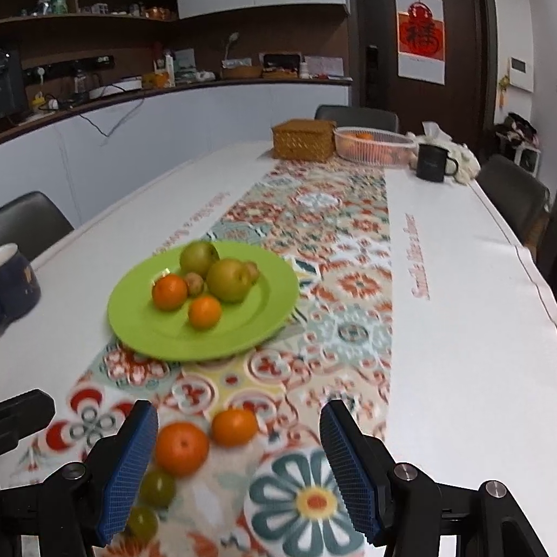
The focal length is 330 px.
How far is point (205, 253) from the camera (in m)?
0.39
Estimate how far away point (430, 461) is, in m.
0.21
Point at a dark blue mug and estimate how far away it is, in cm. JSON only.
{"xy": [10, 292], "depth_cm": 36.9}
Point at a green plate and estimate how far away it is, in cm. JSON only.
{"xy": [154, 333], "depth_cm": 33.9}
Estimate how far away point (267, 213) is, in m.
0.57
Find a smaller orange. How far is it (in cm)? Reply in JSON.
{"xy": [169, 292], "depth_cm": 35.3}
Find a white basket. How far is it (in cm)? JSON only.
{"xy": [388, 150], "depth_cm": 77.6}
